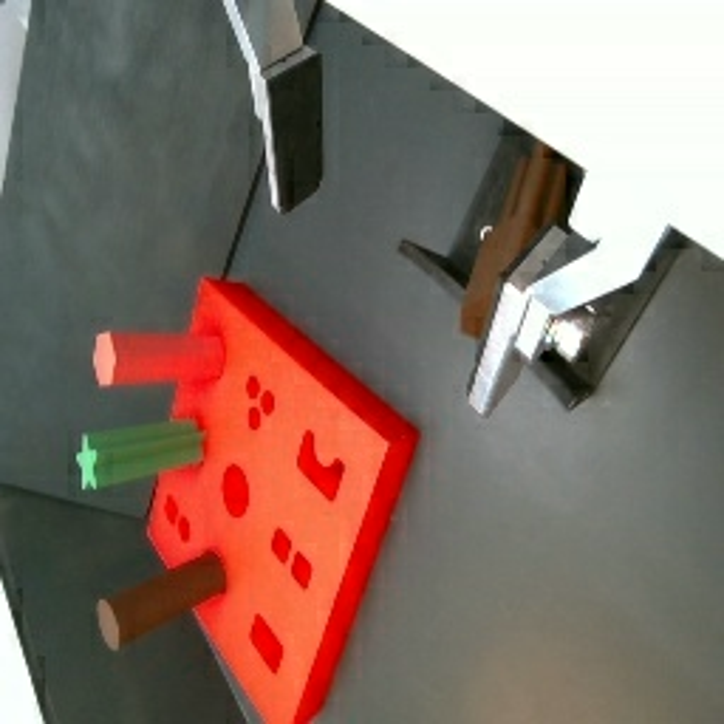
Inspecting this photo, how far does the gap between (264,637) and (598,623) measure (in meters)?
0.272

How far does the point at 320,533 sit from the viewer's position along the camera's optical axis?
34.2 centimetres

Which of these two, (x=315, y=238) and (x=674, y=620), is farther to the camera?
(x=315, y=238)

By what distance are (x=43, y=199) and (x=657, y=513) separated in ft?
1.748

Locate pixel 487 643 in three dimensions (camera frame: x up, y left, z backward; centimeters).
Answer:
(-15.1, -9.7, -31.8)

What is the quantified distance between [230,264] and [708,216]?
0.452 meters

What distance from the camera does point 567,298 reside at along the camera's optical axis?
0.320ft

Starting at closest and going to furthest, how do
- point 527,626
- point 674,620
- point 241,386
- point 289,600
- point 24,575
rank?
point 674,620 → point 527,626 → point 289,600 → point 241,386 → point 24,575

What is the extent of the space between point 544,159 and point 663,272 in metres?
0.083

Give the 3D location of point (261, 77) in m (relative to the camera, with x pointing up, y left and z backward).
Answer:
(0.058, 0.025, -0.118)

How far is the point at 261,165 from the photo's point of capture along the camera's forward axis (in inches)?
17.33

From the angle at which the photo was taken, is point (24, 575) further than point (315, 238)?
Yes

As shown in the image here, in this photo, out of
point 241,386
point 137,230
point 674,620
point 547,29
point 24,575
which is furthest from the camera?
point 24,575

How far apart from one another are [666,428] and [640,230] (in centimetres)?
22.0

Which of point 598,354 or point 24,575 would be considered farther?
point 24,575

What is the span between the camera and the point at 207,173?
429 mm

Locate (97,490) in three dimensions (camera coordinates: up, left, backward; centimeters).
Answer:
(-11.6, 31.5, -54.0)

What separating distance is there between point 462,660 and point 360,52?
0.374 metres

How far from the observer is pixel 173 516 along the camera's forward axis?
1.531ft

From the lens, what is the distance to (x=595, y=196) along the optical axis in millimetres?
87

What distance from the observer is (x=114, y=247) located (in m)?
0.443

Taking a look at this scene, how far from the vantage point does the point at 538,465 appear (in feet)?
0.973

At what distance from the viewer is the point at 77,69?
0.384 m
